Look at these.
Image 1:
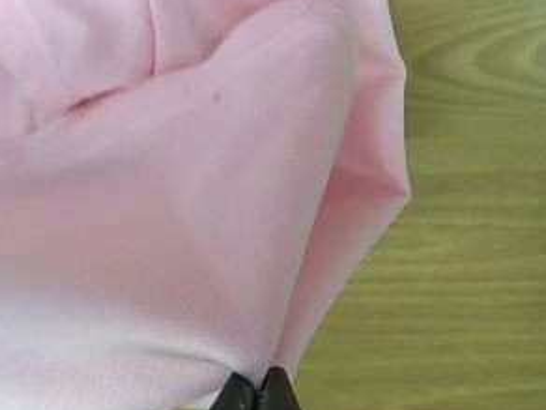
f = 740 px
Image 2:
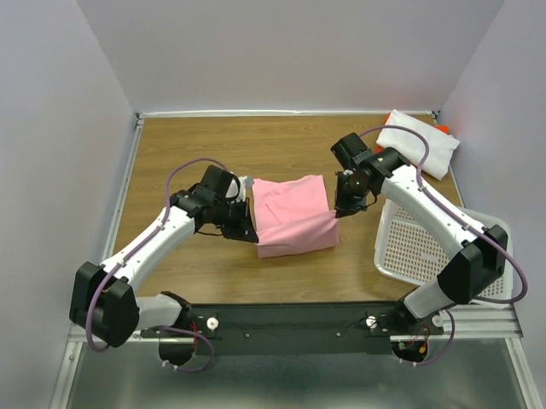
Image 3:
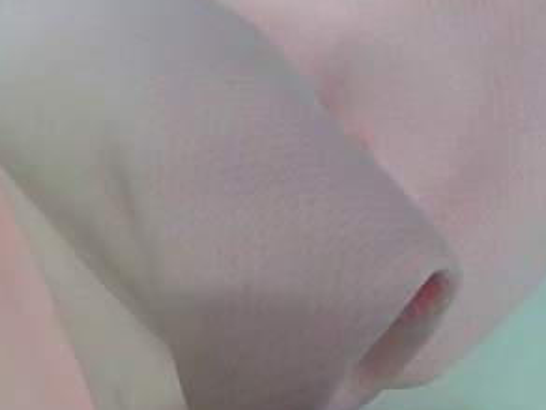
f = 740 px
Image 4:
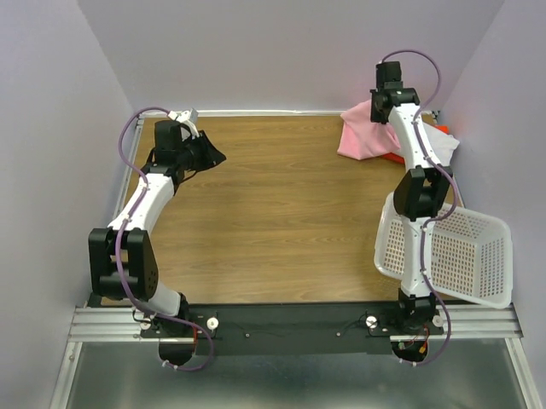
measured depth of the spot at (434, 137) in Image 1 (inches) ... 10.9
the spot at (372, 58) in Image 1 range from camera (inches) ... 10.1
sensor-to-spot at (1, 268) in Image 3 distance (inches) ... 10.2
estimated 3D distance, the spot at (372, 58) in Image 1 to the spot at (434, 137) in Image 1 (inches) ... 1.6
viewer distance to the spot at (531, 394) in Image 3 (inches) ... 9.3
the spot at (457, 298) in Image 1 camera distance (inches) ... 12.2
